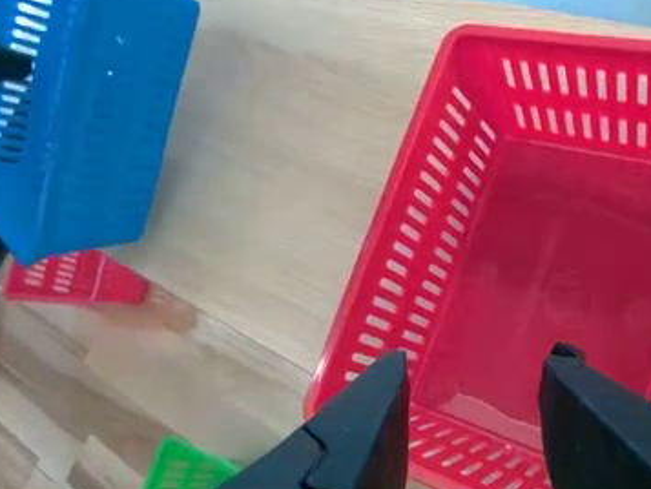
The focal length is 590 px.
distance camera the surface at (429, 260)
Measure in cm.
Roughly 22.9 centimeters.

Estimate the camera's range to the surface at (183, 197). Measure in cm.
Roughly 34.5 centimeters.

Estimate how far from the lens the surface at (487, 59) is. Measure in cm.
Roughly 21.8 centimeters.

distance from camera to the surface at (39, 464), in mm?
Roughly 551 millimeters.

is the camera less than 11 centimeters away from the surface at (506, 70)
No.

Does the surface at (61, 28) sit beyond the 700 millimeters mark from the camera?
No.

